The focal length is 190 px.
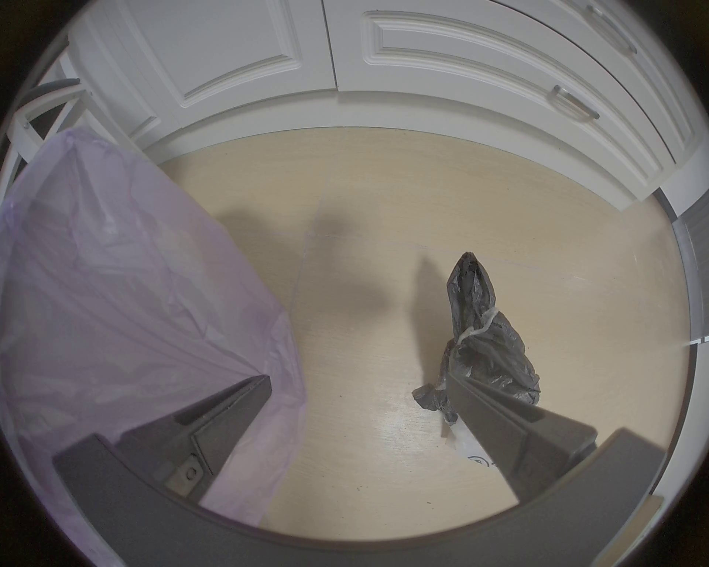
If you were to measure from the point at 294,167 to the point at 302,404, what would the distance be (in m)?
0.364

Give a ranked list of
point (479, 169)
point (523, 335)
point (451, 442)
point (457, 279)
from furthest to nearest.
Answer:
point (479, 169) → point (523, 335) → point (451, 442) → point (457, 279)

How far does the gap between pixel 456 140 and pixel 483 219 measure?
0.617 feet

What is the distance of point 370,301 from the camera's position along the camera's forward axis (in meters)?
0.225

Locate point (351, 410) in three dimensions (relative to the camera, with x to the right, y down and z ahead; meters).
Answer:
(-0.003, 0.143, 0.192)

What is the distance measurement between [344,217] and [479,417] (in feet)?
0.840

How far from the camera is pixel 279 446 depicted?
0.183 m

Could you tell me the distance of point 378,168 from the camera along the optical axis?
0.916ft

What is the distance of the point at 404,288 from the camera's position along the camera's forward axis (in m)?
0.225

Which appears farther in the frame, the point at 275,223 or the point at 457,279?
the point at 275,223

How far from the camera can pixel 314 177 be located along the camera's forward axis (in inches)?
11.25

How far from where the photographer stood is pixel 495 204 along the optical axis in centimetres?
24.6

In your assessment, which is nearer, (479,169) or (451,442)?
(451,442)

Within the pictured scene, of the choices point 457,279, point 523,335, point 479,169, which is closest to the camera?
point 457,279

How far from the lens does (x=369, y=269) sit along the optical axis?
236 millimetres

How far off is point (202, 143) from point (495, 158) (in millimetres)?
693

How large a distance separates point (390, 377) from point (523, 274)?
228 millimetres

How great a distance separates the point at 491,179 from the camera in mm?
260

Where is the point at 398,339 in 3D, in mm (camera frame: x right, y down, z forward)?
(50, 63, 210)

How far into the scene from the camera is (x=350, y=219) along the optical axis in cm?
25.8

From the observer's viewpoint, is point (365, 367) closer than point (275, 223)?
Yes

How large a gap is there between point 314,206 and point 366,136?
18.3 centimetres

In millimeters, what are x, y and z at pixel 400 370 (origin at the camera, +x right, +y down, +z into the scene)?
(52, 97, 200)
